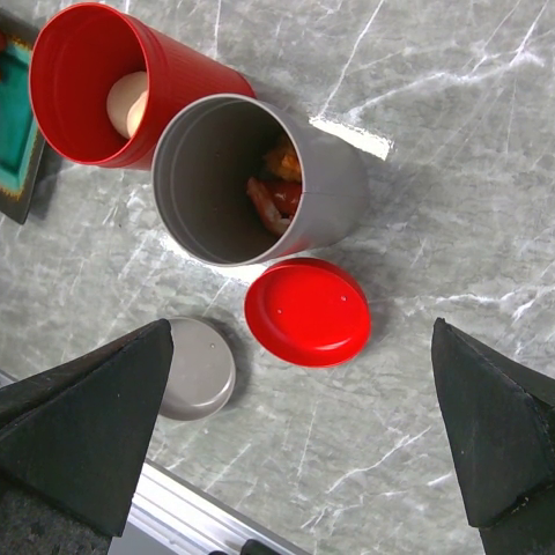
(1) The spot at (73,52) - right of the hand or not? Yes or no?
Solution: no
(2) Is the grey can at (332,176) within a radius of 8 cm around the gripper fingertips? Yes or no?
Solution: no
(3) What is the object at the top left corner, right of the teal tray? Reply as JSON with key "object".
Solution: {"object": "red canister"}
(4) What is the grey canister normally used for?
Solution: It is normally used for storing or holding things.
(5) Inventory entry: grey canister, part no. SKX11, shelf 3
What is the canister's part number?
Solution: SKX11
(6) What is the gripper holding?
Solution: Nothing, it's empty.
